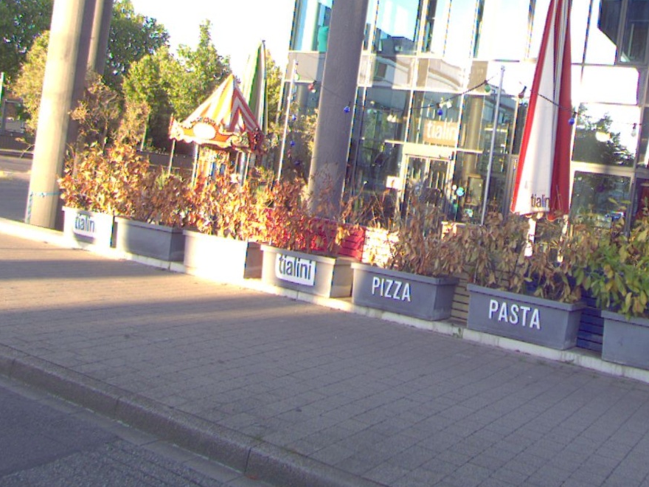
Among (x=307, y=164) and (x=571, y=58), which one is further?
(x=307, y=164)

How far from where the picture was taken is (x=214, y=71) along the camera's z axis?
31181 mm

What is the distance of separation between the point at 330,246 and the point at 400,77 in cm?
1008

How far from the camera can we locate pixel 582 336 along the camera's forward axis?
6.71 meters

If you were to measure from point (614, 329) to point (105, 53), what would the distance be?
11.2 meters

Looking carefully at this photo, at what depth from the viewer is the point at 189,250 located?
29.6ft

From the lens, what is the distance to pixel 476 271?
699 centimetres

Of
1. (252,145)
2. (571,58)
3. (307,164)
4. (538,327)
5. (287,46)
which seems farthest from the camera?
(287,46)

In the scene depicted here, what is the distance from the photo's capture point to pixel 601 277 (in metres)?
6.12

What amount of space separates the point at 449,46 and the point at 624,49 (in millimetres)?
4207

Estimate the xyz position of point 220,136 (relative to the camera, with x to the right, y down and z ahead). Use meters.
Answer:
(-1.60, -1.62, 11.45)

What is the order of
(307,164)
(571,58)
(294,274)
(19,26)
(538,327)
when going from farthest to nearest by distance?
(19,26) > (307,164) > (571,58) > (294,274) > (538,327)

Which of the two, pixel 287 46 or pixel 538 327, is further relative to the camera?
pixel 287 46

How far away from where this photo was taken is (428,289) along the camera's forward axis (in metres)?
7.09

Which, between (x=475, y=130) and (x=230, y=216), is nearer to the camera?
(x=230, y=216)

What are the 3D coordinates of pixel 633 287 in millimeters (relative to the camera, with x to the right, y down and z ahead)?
(2628, 364, 5983)

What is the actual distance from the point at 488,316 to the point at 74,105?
801 cm

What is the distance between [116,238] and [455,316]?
15.9ft

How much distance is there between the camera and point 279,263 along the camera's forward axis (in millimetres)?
8224

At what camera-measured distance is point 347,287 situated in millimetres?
8032

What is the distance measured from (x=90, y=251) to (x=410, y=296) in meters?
4.93

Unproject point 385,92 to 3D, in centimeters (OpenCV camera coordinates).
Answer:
(154, -363, 1793)

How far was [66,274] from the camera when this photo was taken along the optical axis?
27.3 ft
